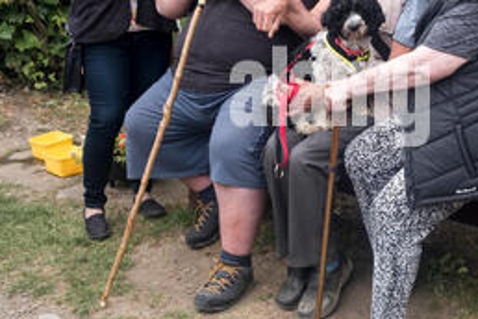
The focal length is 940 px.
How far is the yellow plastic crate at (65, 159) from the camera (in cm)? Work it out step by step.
Endpoints: (43, 161), (82, 161)
Physical size ~ 23.4 cm
Apparent size = 82 - 43 = 39 px
Distance = focal length * physical size / apparent size = 940 * 23.4 / 39 = 564.0 cm
